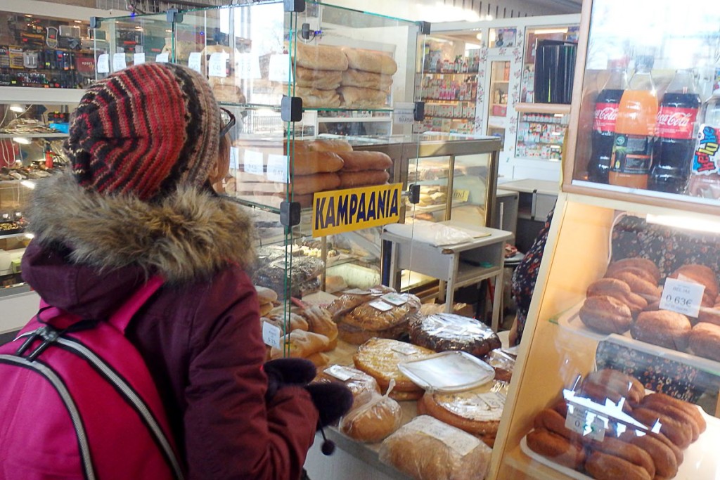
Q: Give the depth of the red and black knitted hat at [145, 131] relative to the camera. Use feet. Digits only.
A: 4.7
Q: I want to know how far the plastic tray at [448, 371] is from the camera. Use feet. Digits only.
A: 7.0
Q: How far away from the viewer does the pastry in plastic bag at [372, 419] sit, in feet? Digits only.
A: 6.4
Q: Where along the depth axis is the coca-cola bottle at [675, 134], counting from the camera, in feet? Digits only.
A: 5.2
